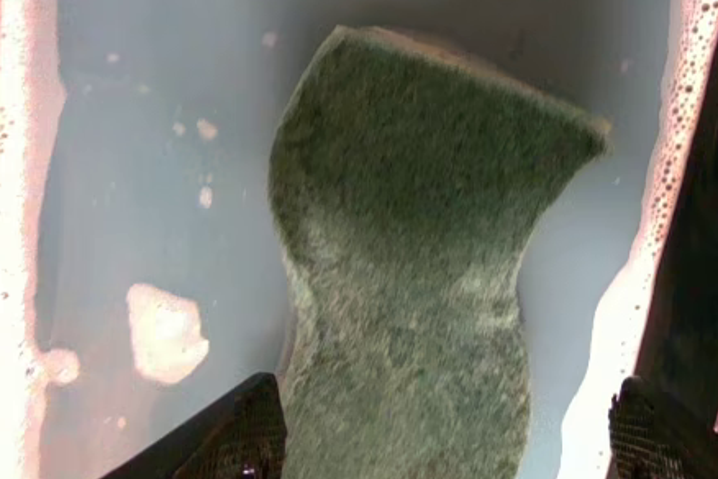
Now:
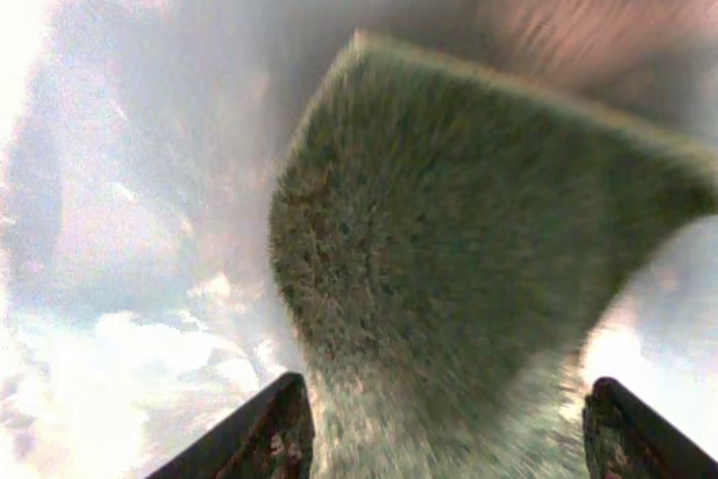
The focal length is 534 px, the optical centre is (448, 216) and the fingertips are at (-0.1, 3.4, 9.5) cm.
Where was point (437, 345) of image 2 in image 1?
[395, 253]
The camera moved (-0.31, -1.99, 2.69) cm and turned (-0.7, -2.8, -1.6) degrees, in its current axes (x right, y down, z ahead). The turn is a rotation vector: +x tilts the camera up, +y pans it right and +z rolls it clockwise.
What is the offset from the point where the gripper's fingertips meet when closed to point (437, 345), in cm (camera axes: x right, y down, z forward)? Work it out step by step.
In image 1: (395, 253)
Lens distortion: small
With the camera's turn undone = (395, 253) rotated by (0.7, 2.8, 1.6) degrees = (420, 245)
Disparity in y = 245 − 345 = -100 px
Pixels from centre = 245 − 216 = 29 px
Depth = (focal length × move down − pixels from centre × move ahead) ÷ disparity = (534 × (-1.99) − 29 × 2.69) ÷ (-100) = (-1062.66 − 78.01) ÷ (-100) = -1140.67 ÷ (-100) = 11.4 cm
Right of the camera = (x − centre x) × depth ÷ focal length = (437 − 448) × 11.4 ÷ 534 = -0.2 cm
Down from the camera = (y − centre y) × depth ÷ focal length = (345 − 216) × 11.4 ÷ 534 = 2.8 cm
From the fingertips = (right, down, depth) − fingertips = (-0.2, 2.8, 11.4) − (-0.1, 3.4, 9.5) = (-0.1, -0.6, 1.9) cm
Between the fingers? no
